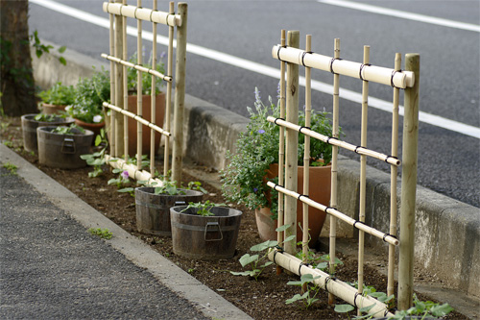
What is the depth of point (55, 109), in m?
12.254
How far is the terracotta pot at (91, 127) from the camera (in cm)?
1169.7
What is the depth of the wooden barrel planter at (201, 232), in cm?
742.5
